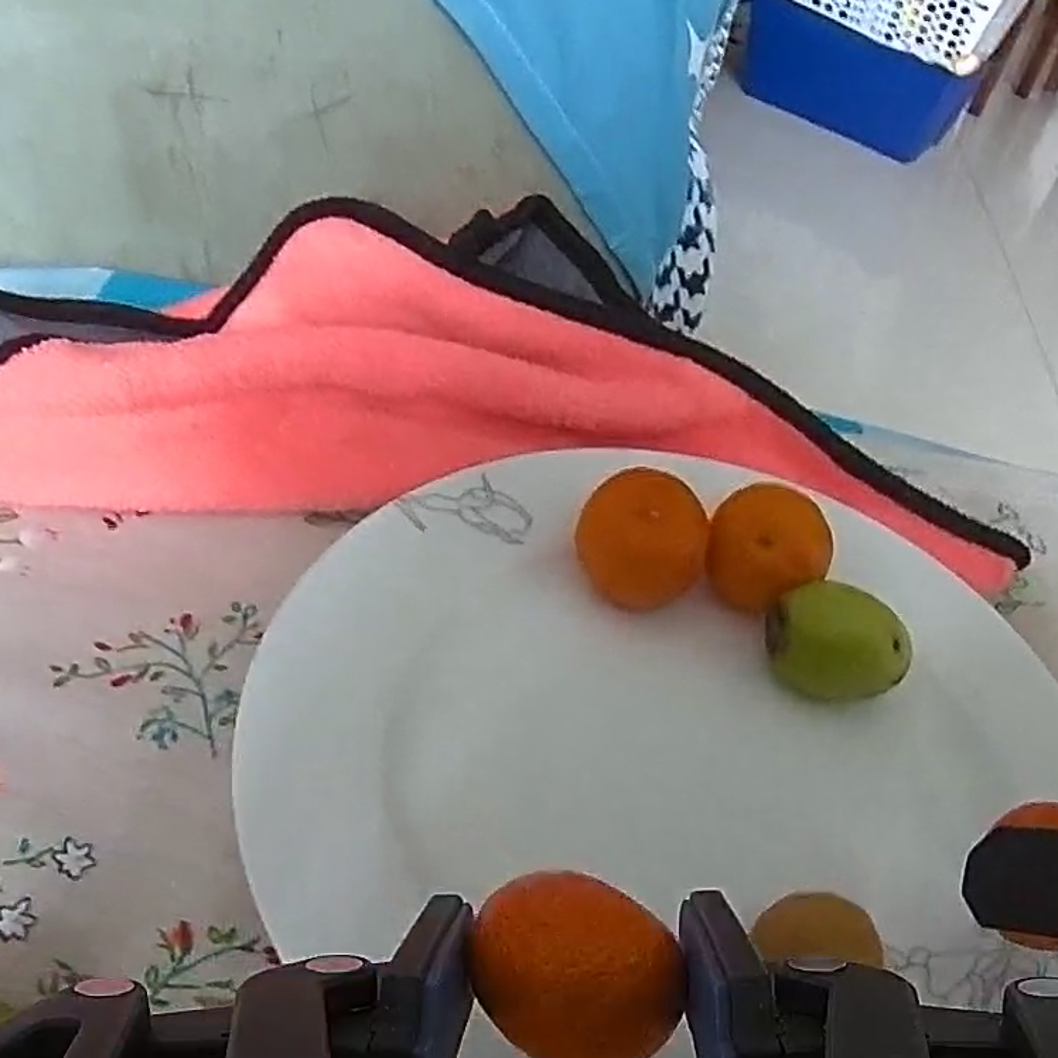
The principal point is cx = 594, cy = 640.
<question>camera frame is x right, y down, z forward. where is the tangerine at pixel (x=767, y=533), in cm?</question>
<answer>(4.5, -3.3, 25.8)</answer>
